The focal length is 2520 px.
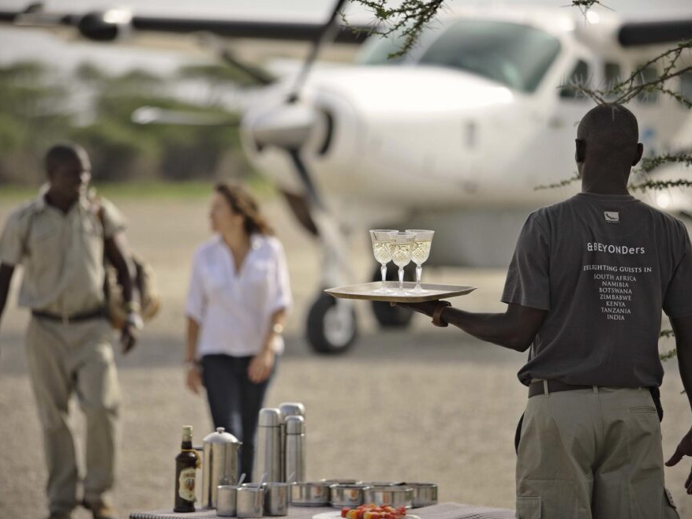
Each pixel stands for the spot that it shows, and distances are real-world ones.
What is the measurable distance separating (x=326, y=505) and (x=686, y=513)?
13.5ft

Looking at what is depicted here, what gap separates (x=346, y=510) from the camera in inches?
321

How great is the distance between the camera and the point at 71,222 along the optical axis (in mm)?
12601

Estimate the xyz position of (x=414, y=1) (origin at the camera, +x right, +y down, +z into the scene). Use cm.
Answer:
(21, -80, 778)

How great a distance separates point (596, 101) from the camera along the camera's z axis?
8.04 metres

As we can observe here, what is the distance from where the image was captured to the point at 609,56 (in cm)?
2719

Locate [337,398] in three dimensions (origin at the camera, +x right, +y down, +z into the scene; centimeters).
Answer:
(-7, 117, 2113)

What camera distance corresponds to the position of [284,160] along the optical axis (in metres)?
25.5

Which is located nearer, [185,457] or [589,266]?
[589,266]

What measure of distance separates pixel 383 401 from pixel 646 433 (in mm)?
14152

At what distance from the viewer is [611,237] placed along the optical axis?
6.78 metres

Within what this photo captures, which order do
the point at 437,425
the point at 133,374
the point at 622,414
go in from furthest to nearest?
the point at 133,374 > the point at 437,425 > the point at 622,414

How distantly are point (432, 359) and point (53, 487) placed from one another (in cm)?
1408

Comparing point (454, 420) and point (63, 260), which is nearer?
point (63, 260)

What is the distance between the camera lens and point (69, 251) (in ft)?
41.0

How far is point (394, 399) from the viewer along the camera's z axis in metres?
21.1

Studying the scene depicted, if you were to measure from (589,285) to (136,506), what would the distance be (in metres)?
7.23

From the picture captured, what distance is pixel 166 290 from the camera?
4684 centimetres

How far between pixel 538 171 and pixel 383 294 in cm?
1993

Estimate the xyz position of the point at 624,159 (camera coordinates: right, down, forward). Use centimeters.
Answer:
(77, -28, 696)

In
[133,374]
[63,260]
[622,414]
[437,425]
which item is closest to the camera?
[622,414]

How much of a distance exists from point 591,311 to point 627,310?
104mm

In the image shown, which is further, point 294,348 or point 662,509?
point 294,348
